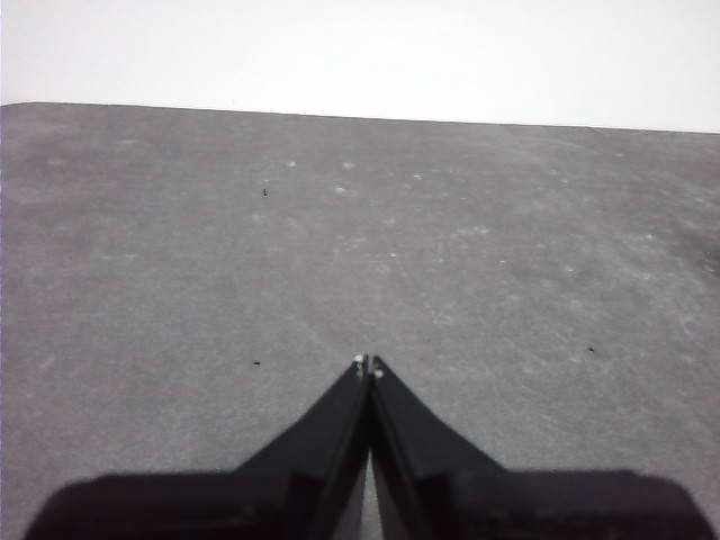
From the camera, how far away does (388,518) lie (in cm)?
9.6

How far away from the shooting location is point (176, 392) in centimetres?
28.6

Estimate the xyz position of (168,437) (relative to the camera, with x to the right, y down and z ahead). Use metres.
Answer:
(-0.102, 0.085, 0.261)

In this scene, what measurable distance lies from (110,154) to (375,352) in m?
0.42

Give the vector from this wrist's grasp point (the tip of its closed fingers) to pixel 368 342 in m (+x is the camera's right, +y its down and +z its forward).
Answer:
(0.000, 0.020, 0.203)

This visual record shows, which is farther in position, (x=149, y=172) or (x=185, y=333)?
(x=149, y=172)

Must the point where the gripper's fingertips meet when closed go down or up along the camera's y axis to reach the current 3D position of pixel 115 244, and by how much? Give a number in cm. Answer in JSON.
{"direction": "up", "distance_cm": 4.8}

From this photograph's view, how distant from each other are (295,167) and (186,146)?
5.39 inches

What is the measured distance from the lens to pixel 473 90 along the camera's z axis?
30.86 inches

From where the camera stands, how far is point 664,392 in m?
0.32

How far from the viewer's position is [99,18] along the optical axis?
66.0cm

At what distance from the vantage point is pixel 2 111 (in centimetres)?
65.8

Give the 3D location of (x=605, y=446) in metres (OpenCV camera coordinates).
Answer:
(0.130, 0.096, 0.280)

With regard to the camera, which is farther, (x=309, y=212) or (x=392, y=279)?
(x=309, y=212)

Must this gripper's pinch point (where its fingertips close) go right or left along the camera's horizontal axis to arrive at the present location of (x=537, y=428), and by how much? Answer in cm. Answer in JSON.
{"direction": "right", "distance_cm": 9.5}

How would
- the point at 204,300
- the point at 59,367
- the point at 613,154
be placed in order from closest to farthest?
the point at 59,367
the point at 204,300
the point at 613,154

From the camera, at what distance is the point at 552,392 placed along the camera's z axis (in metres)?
0.31

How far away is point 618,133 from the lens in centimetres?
83.6

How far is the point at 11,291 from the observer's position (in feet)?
1.14

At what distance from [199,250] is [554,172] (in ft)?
1.49

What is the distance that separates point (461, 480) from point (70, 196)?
51.5cm

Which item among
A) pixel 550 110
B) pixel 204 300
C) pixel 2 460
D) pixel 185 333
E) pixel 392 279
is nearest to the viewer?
pixel 2 460

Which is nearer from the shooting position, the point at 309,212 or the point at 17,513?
the point at 17,513

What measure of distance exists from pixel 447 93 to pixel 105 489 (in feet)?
2.62

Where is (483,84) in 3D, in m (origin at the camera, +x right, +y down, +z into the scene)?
(0.175, -0.284, 0.782)

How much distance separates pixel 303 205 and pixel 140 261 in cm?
16.8

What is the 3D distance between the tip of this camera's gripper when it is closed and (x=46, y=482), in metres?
0.19
